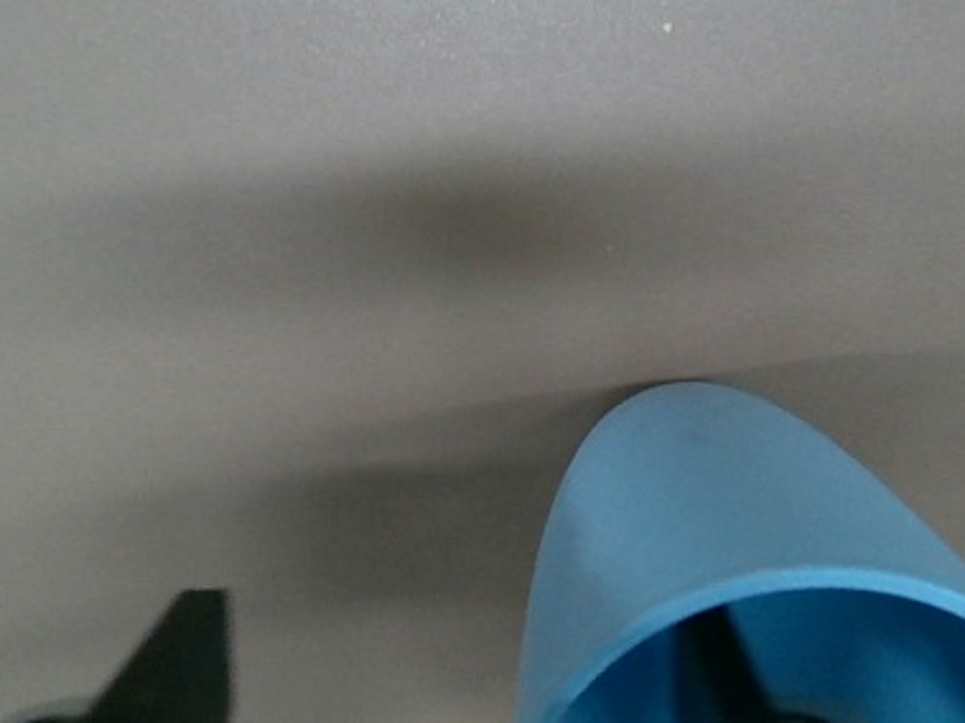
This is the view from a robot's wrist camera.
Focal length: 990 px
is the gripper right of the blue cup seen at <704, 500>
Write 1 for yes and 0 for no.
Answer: 0
